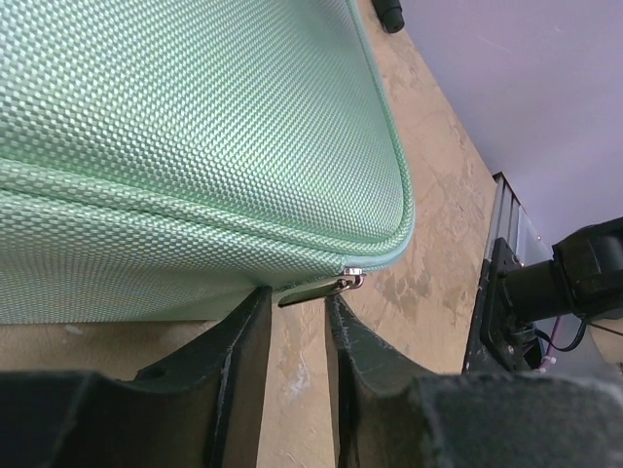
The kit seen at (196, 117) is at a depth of 9.4 cm.
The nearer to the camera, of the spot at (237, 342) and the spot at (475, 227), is the spot at (237, 342).
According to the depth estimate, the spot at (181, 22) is 10.1 cm from the camera.
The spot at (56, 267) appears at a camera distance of 9.1 cm.
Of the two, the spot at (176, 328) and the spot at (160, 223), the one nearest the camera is the spot at (160, 223).
